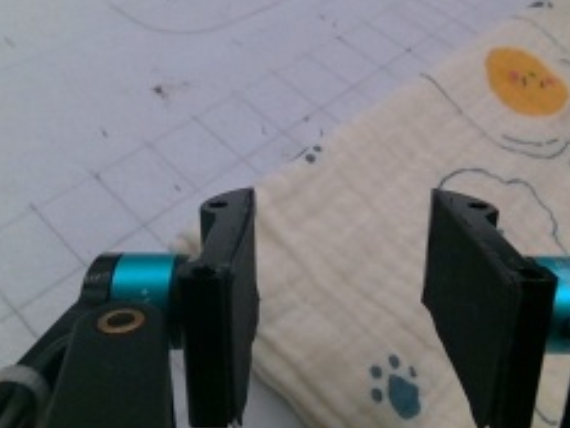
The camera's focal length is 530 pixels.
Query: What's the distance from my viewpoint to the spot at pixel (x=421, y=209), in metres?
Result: 0.172 m
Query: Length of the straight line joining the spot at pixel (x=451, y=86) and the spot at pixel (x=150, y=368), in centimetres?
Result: 17.3 cm
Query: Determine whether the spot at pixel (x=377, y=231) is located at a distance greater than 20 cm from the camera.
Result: nope
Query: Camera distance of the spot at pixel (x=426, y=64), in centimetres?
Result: 22.3 cm
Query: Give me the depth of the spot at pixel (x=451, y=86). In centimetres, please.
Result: 20.0 cm
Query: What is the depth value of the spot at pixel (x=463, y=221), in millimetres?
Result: 89 mm
